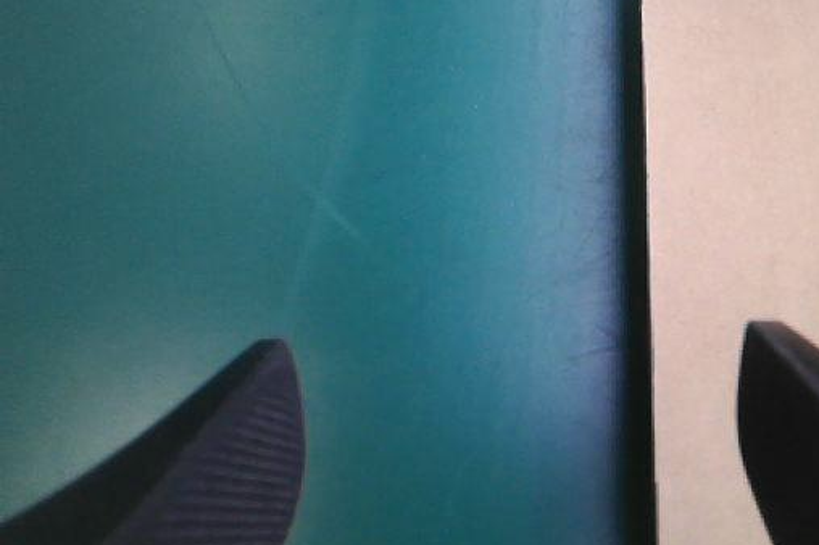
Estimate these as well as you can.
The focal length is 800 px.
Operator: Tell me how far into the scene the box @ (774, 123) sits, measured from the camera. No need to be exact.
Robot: Around 11 inches.
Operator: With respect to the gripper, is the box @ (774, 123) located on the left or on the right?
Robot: Right.
